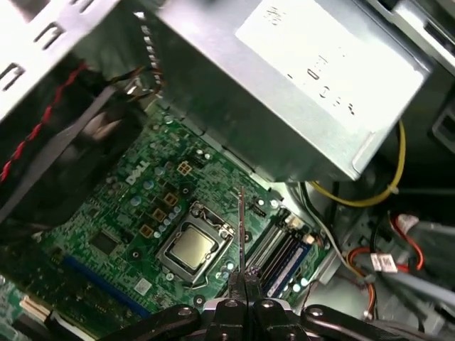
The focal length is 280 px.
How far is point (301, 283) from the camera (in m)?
0.28
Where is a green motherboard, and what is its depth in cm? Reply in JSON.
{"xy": [149, 245], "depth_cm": 26.5}
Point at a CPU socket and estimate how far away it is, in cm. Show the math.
Location: (201, 238)
Opposite edges: (176, 274), (218, 216)
Apparent size = sqrt((218 - 176)**2 + (274 - 216)**2) = 72 px
Actual size ~ 6.7 cm
Distance from the camera = focal length * actual size / apparent size = 280 * 6.7 / 72 = 26.1 cm
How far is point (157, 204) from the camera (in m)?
0.27
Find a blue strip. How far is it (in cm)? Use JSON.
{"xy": [72, 262], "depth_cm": 24.6}
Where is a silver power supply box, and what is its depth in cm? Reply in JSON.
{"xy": [301, 85], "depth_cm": 14.2}
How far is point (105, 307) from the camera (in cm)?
22.3
